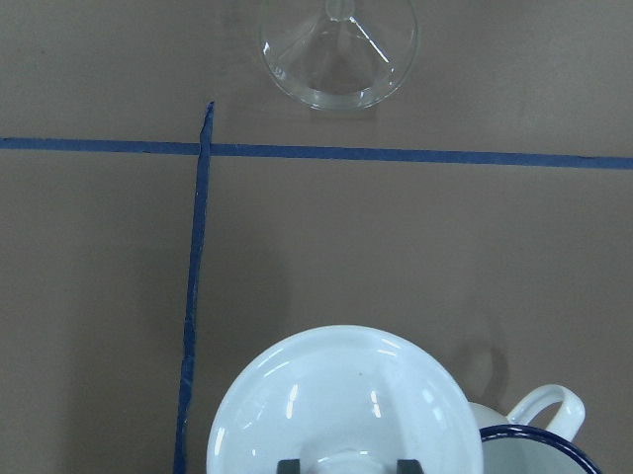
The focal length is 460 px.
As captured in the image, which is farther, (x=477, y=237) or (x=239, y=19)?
(x=239, y=19)

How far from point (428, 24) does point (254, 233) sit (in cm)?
22.5

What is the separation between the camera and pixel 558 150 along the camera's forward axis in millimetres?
361

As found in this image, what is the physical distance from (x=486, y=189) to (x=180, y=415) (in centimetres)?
28.8

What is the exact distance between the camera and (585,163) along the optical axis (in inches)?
14.15

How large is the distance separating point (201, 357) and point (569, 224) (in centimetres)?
29.8

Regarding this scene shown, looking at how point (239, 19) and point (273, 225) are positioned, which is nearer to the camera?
point (273, 225)

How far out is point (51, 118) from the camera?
37.6cm

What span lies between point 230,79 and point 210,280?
0.542 ft

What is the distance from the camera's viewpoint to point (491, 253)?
0.35 meters

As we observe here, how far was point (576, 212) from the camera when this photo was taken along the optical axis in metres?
0.35

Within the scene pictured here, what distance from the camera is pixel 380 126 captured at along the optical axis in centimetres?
36.8

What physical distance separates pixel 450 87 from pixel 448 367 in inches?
8.68

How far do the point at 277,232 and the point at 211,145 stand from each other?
8.9 centimetres

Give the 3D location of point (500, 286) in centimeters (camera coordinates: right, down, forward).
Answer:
(13.9, 3.6, 34.7)

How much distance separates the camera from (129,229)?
1.184 feet

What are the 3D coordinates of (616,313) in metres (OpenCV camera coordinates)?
(0.224, 0.055, 0.343)

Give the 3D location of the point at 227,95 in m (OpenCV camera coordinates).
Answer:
(-0.072, -0.118, 0.375)

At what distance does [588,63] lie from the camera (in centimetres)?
37.2

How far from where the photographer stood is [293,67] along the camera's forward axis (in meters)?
0.38

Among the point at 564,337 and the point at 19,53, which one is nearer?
the point at 564,337
